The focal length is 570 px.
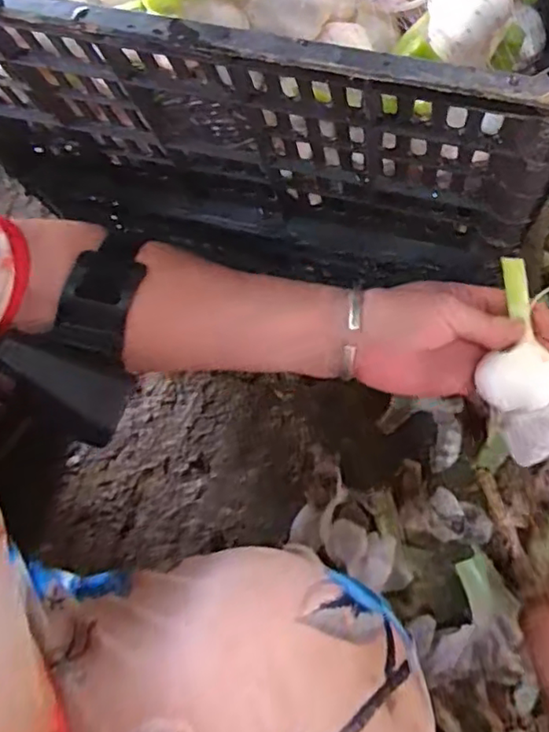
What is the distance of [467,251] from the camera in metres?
0.404

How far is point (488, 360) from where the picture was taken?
0.349 meters

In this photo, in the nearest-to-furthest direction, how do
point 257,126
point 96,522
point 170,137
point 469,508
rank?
point 257,126 → point 170,137 → point 469,508 → point 96,522

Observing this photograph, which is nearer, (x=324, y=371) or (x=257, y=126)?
(x=257, y=126)

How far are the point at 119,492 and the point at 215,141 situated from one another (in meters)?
0.401

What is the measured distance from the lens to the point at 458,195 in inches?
13.00

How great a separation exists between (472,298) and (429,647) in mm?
333

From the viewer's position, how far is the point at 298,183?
38.2 cm

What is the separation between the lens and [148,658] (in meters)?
0.302

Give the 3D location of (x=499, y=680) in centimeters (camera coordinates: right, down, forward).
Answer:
(20.0, 24.3, 57.5)

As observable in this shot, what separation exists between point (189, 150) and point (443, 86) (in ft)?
0.703

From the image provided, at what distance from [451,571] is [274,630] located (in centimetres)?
36.0

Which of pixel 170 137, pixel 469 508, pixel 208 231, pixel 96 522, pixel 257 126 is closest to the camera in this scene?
pixel 257 126

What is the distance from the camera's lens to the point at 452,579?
1.934 feet

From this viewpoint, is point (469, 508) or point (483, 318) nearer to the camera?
point (483, 318)

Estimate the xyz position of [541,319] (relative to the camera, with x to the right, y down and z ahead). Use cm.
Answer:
(16.7, -3.0, 34.4)

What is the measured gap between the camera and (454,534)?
0.576 metres

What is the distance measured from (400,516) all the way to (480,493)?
0.263 ft

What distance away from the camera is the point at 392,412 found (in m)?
0.610

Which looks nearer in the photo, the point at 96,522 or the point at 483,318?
the point at 483,318

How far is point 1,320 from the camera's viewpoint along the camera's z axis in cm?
31.8

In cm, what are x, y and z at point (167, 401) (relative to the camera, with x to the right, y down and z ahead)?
(-10.3, 1.8, 66.5)

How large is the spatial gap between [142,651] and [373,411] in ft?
1.155
